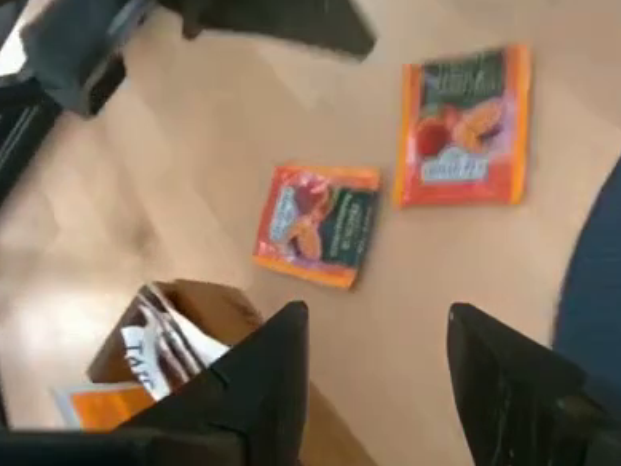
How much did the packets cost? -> Can't tell from the photo.
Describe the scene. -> Two orange-edged packets with fruit pictures lie on a light wooden surface, and a brown cardboard box with more packets in it sits at the lower left. Black gripper fingers reach in from the bottom, and another black mechanical part is at the upper left. Something dark blue is at the right edge.
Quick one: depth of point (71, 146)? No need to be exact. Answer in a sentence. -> Along the camera's viewing axis, point (71, 146) is 19in out.
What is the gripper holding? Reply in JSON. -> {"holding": null}
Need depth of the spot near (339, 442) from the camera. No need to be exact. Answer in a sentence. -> The camera is separated from the spot near (339, 442) by 9in.
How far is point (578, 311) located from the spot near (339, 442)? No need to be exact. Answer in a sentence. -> The distance from point (578, 311) to the spot near (339, 442) is 5in.
